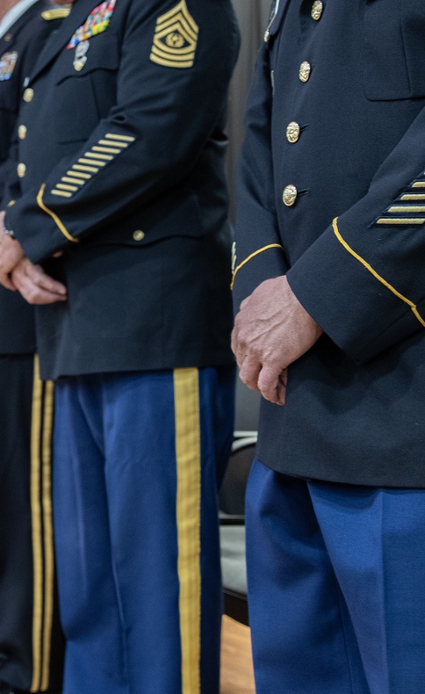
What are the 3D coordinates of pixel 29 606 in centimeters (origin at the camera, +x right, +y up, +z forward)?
(-36, -51, 220)

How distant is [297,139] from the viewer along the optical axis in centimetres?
105

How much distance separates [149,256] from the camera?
64.4 inches

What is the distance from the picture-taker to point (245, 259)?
114 centimetres

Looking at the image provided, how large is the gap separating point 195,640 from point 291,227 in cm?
78

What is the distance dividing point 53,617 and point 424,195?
1.48m

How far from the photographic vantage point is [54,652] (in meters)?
2.19

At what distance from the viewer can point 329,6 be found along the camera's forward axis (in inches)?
40.0

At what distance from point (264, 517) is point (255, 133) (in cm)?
42

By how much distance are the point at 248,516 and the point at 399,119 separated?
43 centimetres

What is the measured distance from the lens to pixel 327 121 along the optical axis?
1004mm

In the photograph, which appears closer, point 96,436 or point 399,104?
point 399,104

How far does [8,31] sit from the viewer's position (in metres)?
2.35

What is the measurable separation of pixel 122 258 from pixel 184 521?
40cm

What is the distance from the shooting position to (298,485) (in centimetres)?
110

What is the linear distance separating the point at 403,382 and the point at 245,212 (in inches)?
12.3

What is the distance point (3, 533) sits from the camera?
225 cm

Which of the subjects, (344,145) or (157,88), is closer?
(344,145)

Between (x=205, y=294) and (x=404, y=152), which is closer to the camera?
(x=404, y=152)

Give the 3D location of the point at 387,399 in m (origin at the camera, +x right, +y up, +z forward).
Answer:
(0.15, -0.04, 0.95)

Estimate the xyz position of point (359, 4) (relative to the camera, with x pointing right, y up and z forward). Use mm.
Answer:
(135, 313, 988)
